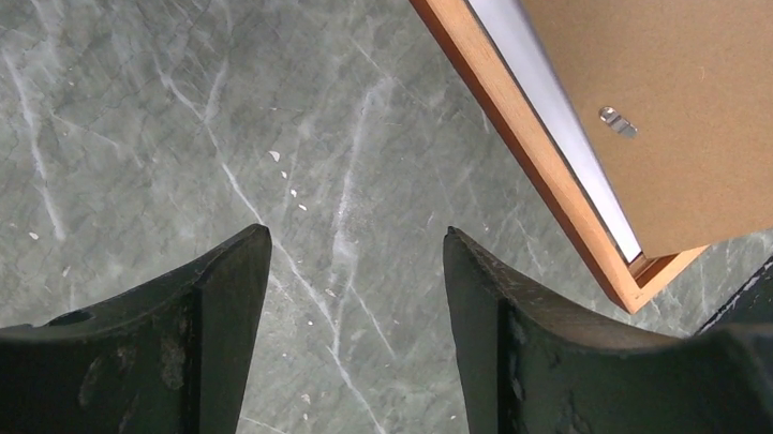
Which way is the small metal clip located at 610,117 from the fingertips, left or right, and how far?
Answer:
13.4 cm right.
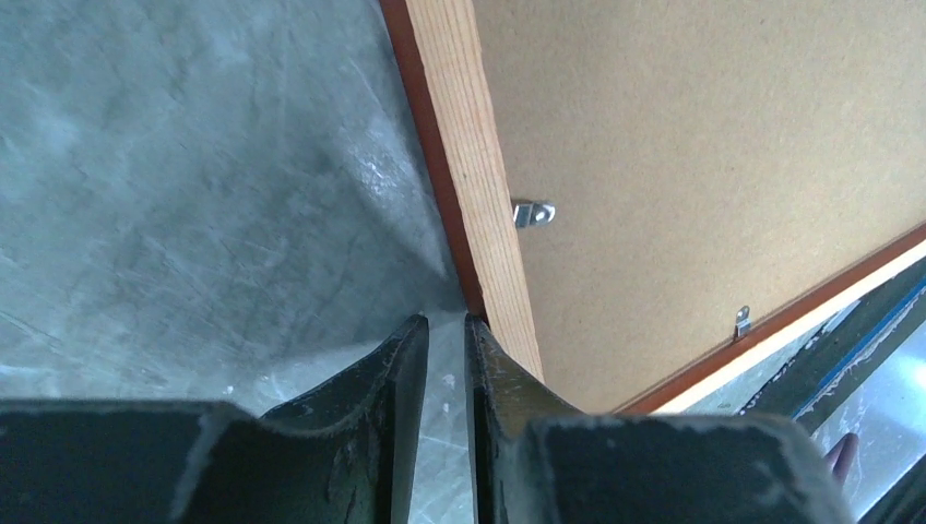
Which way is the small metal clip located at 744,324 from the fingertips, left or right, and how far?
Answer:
15.4 cm right.
